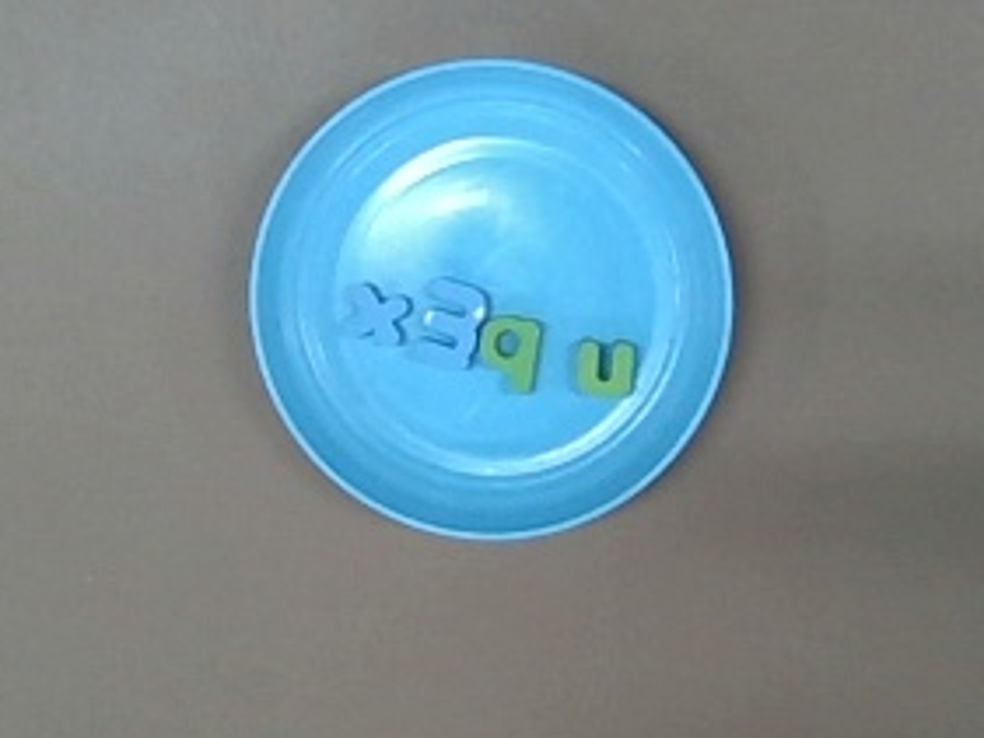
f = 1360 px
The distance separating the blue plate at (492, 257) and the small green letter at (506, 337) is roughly 3.5 cm.
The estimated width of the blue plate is 19.7 cm.
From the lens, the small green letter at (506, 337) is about 57.9 cm away.
